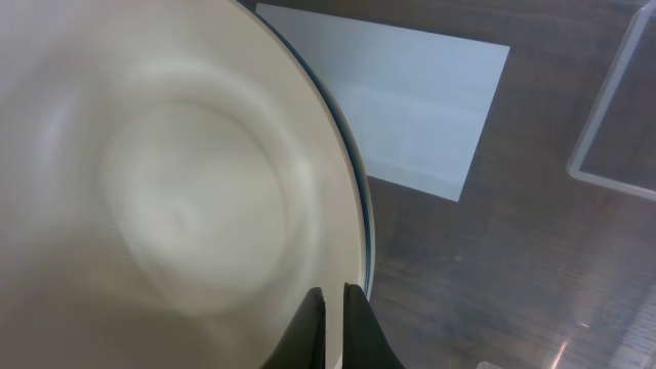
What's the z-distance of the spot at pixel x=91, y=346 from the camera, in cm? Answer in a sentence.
The distance between the lens and the spot at pixel x=91, y=346 is 16.9 centimetres.

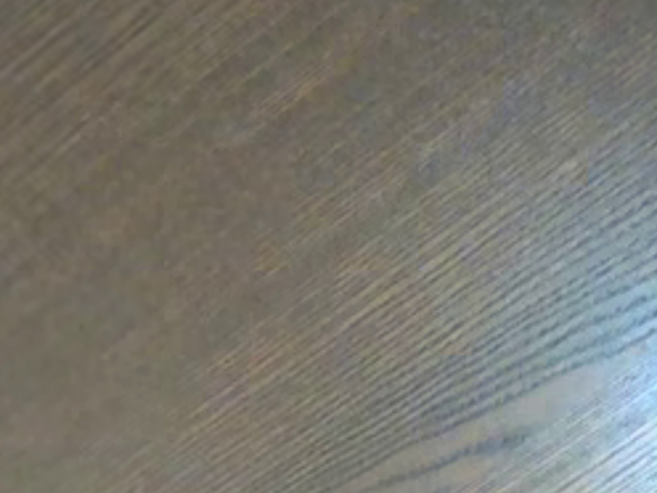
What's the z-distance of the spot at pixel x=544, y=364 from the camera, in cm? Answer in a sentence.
The distance between the lens and the spot at pixel x=544, y=364 is 28.9 centimetres.

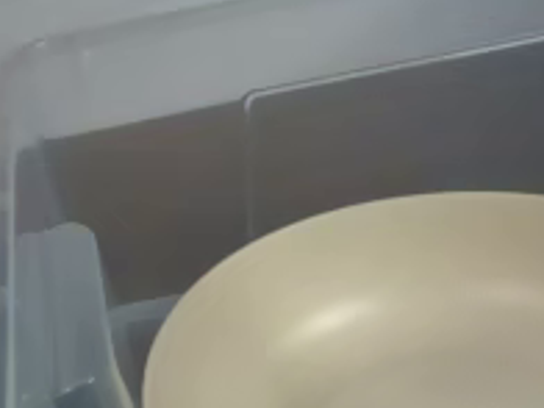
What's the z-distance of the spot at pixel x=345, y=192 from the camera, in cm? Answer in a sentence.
The distance between the lens and the spot at pixel x=345, y=192 is 40.9 centimetres.

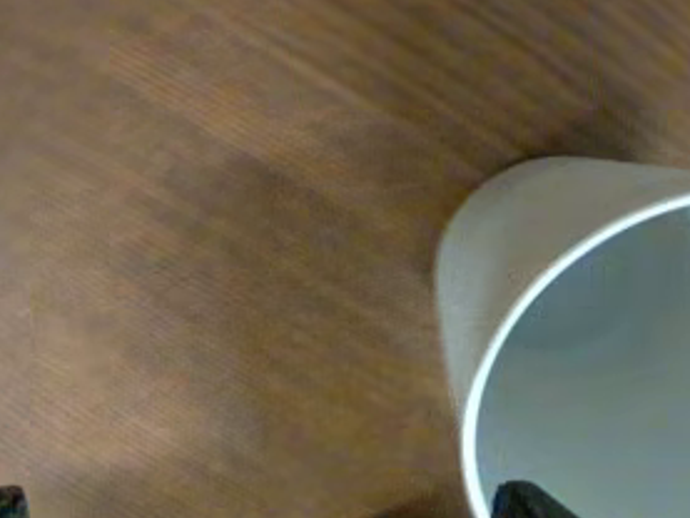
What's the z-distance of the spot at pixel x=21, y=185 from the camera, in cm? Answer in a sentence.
The distance between the lens and the spot at pixel x=21, y=185 is 19.8 centimetres.

